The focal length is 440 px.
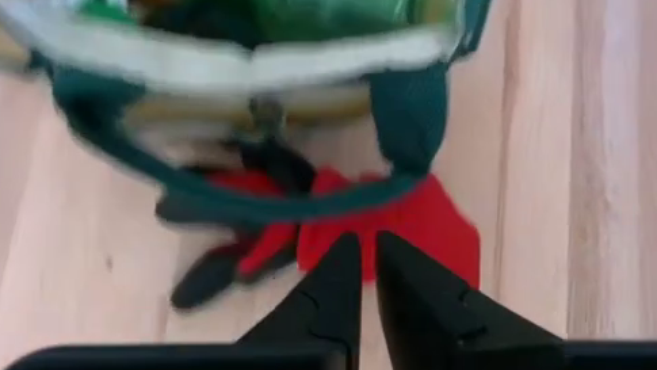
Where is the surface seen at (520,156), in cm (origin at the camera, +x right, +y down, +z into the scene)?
(12.1, -1.8, 27.8)

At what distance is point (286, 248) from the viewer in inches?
8.74

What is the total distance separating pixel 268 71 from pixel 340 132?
5.45 inches

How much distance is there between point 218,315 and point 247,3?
6.56 inches

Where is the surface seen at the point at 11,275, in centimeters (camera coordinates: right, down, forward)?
(-17.6, 5.0, 23.9)

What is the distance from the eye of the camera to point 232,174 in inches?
8.89

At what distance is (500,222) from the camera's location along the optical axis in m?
0.270

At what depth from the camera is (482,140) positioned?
0.910ft

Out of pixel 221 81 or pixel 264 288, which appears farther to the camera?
pixel 264 288

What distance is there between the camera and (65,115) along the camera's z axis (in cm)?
14.0

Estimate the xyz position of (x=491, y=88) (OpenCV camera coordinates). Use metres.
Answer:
(0.105, -0.062, 0.283)

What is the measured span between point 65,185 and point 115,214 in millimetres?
34

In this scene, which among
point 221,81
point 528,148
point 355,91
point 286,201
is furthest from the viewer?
point 528,148

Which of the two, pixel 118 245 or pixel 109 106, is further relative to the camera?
pixel 118 245

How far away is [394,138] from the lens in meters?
0.158

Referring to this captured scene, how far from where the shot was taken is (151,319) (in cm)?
24.3

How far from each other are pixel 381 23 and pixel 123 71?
0.082 meters

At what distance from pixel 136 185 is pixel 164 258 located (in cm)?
4.6

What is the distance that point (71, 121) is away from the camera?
0.141 metres

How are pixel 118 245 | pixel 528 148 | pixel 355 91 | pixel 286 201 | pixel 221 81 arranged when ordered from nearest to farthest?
pixel 221 81
pixel 355 91
pixel 286 201
pixel 118 245
pixel 528 148

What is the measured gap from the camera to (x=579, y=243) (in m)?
0.273

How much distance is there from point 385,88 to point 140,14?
0.385 ft

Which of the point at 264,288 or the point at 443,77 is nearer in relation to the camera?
the point at 443,77
